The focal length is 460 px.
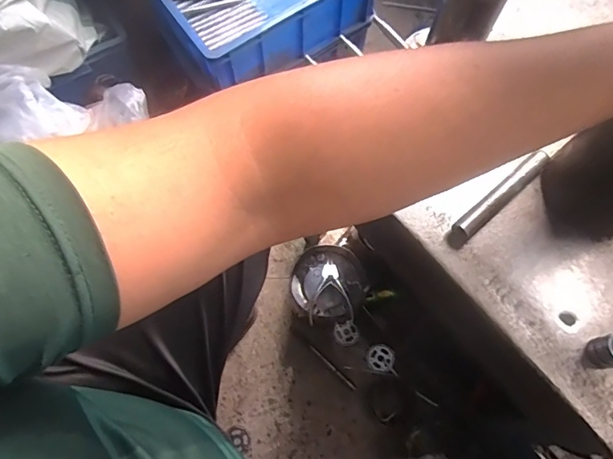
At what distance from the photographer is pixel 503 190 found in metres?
0.51

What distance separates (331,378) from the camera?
34.23 inches

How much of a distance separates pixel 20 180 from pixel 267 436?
0.75 meters

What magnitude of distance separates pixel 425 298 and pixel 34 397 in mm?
689

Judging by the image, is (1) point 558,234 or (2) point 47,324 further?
(1) point 558,234

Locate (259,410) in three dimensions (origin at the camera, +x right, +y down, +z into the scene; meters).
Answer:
(-0.085, 0.332, 0.850)

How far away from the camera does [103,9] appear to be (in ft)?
3.45

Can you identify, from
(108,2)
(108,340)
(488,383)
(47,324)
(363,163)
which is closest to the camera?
(47,324)

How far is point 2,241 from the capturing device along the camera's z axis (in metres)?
0.19

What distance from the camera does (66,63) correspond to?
89.7 centimetres

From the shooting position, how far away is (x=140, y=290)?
22.4cm

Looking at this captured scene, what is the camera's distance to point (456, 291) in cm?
82.9

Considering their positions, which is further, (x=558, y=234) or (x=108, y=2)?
(x=108, y=2)

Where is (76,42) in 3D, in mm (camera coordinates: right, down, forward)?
(-431, -352, 870)

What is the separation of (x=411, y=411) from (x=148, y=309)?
0.70m

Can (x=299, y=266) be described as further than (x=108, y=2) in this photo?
No

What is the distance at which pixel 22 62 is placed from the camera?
0.86 m

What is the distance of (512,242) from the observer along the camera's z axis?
0.51m

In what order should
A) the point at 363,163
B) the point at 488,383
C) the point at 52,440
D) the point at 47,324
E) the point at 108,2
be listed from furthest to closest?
the point at 108,2 → the point at 488,383 → the point at 52,440 → the point at 363,163 → the point at 47,324

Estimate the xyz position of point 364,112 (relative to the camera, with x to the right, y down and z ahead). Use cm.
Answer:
(2.9, -5.8, 23.1)

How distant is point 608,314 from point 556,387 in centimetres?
10.1

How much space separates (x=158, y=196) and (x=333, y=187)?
0.09 metres

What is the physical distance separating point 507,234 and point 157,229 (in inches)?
16.33
